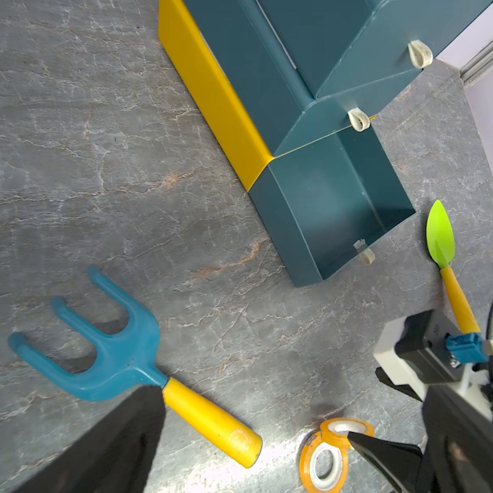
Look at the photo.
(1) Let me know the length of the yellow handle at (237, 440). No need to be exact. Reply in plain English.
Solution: Estimated 4 inches.
